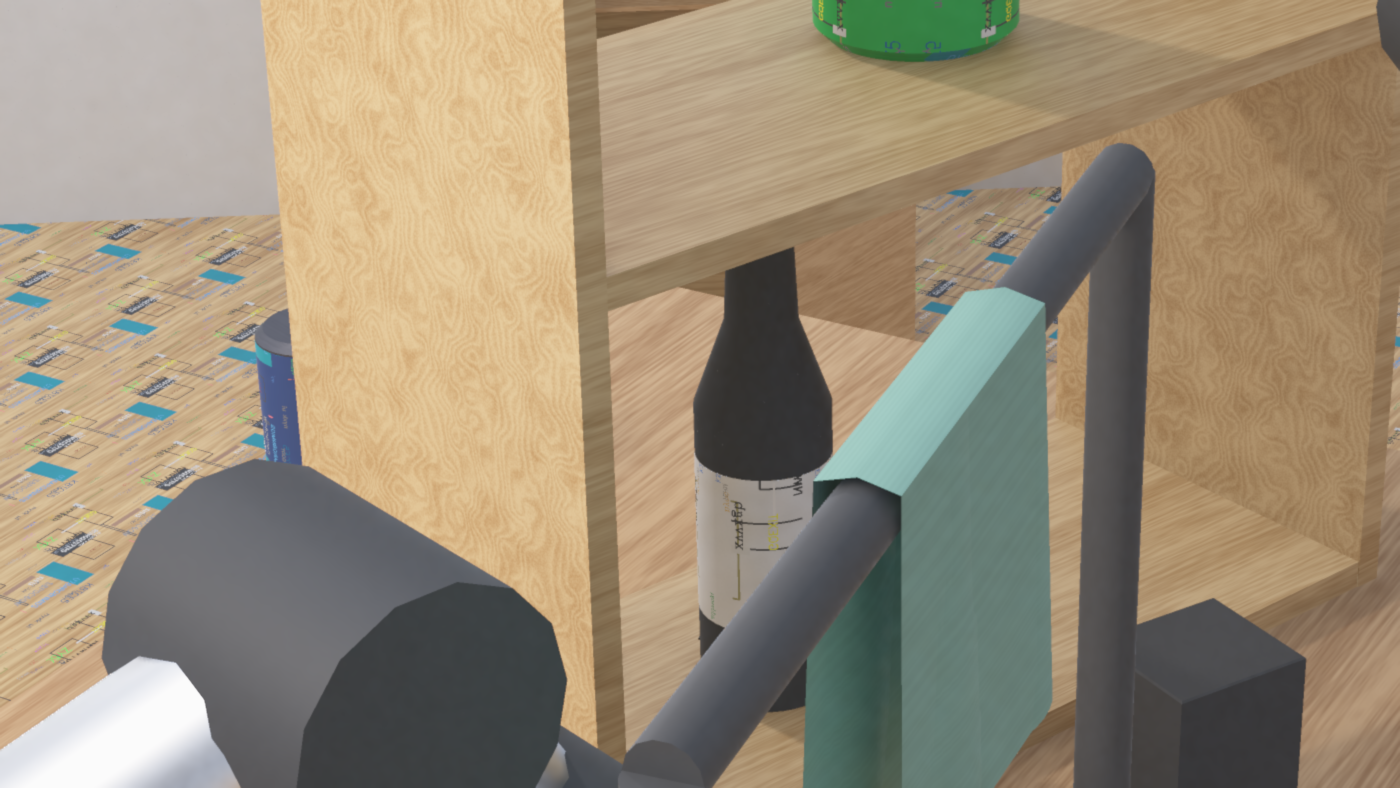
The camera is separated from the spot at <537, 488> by 3.9ft.
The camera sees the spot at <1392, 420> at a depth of 11.3ft.
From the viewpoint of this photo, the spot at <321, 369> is 4.3ft away.
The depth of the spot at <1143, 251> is 3.5ft.
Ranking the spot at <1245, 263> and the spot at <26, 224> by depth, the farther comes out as the spot at <26, 224>.
